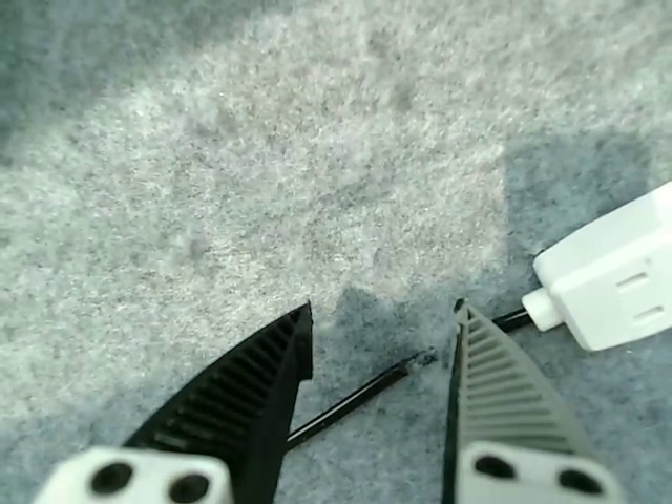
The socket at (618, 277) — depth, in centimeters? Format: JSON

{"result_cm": 11.9}

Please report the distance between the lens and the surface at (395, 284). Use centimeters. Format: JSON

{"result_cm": 14.2}

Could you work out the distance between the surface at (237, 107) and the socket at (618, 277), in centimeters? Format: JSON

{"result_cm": 10.5}

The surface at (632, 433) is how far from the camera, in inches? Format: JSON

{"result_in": 6.5}

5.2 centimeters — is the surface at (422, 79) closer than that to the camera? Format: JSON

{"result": false}

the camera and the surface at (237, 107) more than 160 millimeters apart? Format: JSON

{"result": false}

